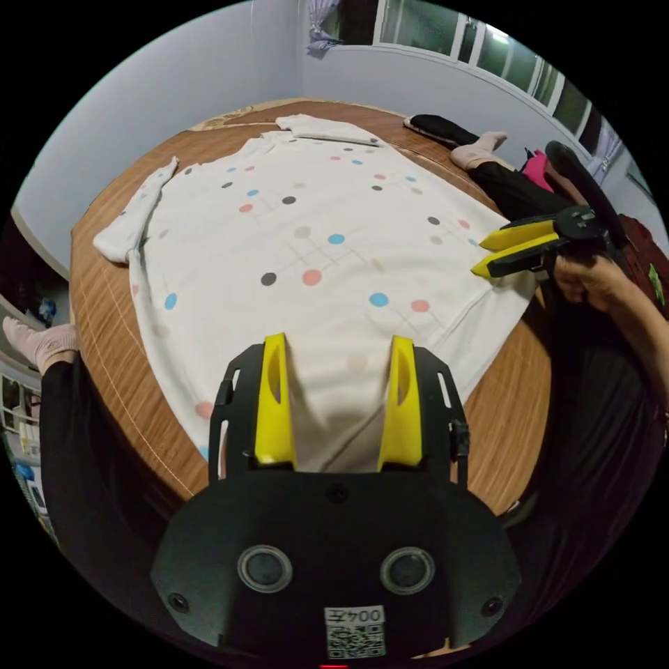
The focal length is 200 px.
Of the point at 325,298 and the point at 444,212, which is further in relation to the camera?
the point at 444,212

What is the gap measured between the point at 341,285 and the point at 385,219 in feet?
0.48

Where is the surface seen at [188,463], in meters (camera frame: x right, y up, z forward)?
(-0.152, -0.124, 0.142)

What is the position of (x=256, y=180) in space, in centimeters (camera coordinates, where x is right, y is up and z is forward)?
(-15.7, 31.1, 28.5)

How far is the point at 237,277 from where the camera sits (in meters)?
0.21

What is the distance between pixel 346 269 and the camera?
22.7 cm

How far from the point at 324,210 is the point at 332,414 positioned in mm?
278

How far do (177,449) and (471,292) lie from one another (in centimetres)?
40.1

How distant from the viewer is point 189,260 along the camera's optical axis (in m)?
0.22

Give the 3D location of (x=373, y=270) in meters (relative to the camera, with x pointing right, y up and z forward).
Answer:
(0.044, 0.087, 0.229)

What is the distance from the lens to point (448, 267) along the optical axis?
0.24 m

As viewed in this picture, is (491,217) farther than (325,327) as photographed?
Yes

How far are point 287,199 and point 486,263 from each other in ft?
1.04

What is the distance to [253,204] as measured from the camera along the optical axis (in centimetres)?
26.1

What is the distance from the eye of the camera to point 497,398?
0.540 feet

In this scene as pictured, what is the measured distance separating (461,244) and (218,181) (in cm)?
48.3

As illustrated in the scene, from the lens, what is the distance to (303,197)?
26.9cm

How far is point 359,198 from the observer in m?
0.27

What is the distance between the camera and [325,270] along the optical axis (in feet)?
0.74

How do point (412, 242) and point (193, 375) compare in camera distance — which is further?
point (412, 242)

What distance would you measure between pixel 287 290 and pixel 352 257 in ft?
0.30
